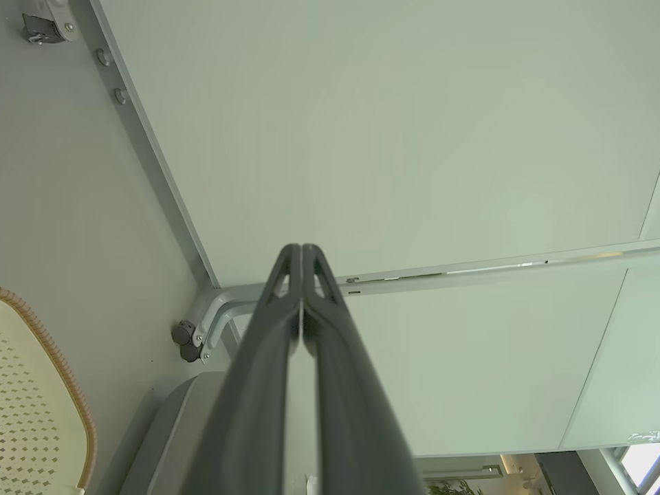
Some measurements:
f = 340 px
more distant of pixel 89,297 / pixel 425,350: Pixel 425,350.
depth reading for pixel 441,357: 116.3 cm.
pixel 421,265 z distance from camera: 95.7 cm.
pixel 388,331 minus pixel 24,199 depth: 61.9 cm.
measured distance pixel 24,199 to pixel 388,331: 98.1 cm.
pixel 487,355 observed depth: 115.2 cm.
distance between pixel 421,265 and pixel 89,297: 79.8 cm.
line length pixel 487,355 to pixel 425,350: 19.6 cm.
